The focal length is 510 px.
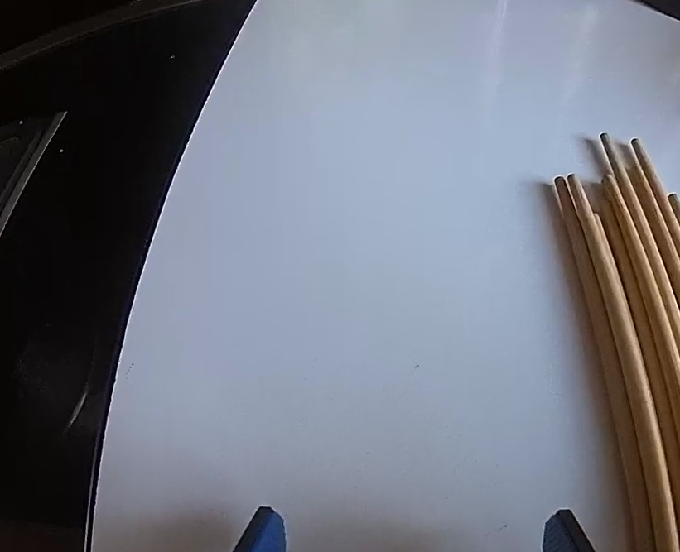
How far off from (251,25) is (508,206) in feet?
0.73

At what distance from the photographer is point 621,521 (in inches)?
4.75

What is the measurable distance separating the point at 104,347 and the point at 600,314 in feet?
0.60

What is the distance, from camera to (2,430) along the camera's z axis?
167 mm

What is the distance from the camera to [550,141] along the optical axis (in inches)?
8.39

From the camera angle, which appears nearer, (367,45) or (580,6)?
(367,45)

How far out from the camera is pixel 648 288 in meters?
0.16

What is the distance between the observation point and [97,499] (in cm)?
14.6

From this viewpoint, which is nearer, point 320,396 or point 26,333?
point 320,396

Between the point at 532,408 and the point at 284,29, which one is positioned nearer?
the point at 532,408

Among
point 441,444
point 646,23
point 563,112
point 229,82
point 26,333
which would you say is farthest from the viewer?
point 646,23

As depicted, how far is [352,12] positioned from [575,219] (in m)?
0.21

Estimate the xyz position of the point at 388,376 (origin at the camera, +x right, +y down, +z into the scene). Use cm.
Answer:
(1.5, 3.2, 15.8)

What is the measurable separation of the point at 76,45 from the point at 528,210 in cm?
38.4

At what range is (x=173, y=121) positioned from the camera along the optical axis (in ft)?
0.83

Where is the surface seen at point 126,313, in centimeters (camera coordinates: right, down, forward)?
(-8.4, 1.1, 18.7)

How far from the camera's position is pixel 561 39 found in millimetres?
269

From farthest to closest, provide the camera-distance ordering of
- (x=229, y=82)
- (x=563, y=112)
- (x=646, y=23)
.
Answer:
(x=646, y=23) > (x=229, y=82) > (x=563, y=112)

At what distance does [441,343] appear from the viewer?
0.16 meters

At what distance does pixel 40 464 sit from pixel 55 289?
78 mm

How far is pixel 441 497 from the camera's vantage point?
0.439ft

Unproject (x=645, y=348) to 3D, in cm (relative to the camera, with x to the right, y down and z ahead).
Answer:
(10.3, 2.1, 14.9)

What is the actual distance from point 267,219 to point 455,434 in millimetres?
111
